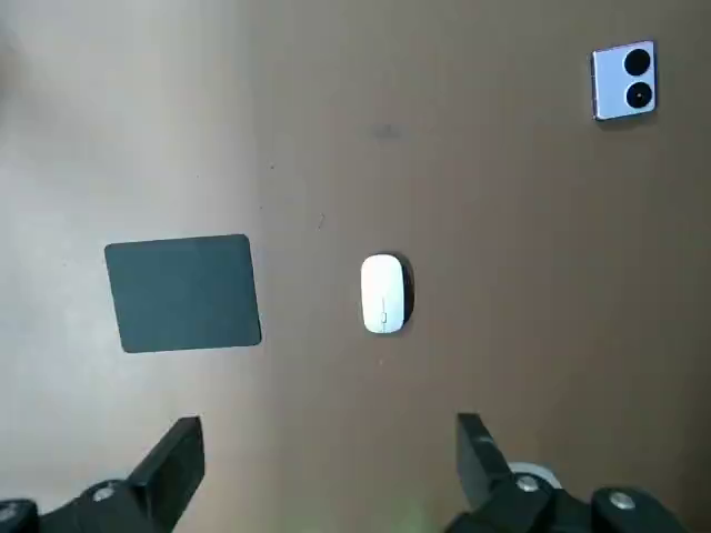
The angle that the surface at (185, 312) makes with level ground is 0°.
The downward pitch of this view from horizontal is 79°.
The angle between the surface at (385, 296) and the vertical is 86°.
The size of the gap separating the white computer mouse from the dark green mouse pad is 0.150m.
